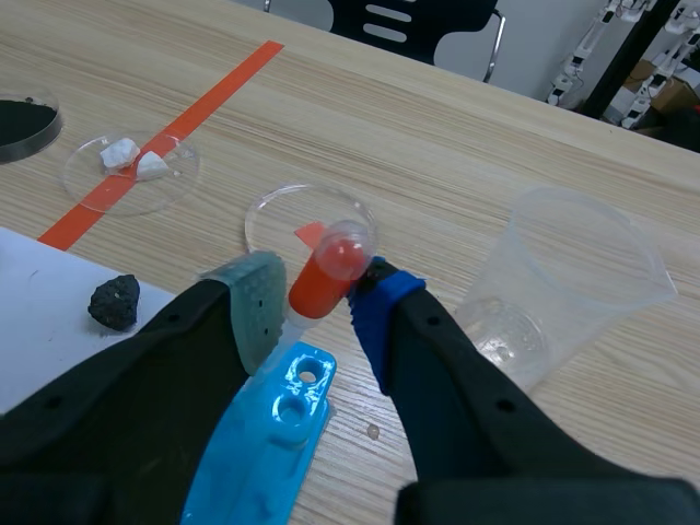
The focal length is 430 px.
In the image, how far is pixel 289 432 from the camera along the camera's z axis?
146mm

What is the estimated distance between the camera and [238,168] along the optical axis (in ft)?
1.07

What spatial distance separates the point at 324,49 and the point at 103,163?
269 millimetres

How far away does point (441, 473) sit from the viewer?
75 millimetres

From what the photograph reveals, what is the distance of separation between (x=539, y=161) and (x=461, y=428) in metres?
0.39

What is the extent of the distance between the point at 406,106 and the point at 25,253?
333 mm

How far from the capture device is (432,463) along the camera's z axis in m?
0.08

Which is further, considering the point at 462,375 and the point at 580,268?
the point at 580,268

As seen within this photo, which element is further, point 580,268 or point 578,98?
point 578,98

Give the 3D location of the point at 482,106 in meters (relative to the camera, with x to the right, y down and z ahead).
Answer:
(0.132, -0.161, 0.446)

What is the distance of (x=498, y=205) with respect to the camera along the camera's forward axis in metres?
0.35

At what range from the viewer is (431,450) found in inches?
3.12

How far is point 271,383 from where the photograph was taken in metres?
0.15

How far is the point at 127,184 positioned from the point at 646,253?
320 mm

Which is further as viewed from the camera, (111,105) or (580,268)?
(111,105)

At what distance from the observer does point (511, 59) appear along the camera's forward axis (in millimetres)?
1517

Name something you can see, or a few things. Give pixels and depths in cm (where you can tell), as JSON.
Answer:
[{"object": "clear plastic cup", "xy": [569, 286]}, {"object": "dropper", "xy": [326, 276], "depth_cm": 9.9}, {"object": "blue tube rack", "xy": [273, 438], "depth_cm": 14.4}]

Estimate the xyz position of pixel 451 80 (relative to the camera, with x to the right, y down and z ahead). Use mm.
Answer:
(104, -198, 469)
